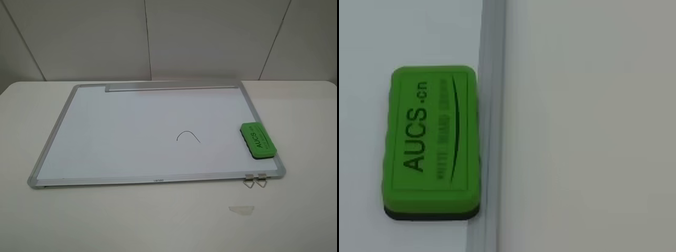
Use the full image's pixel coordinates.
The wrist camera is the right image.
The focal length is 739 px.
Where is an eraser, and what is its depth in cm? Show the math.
Location: (434, 143)
Edge pixels: (385, 143), (479, 143)
Apparent span = 479 - 385 = 94 px
Actual span ≈ 5.9 cm
Depth = focal length × actual span / apparent span = 739 × 5.9 / 94 = 46.4 cm
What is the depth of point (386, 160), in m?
0.460
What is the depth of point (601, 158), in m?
0.482
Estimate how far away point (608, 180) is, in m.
0.470
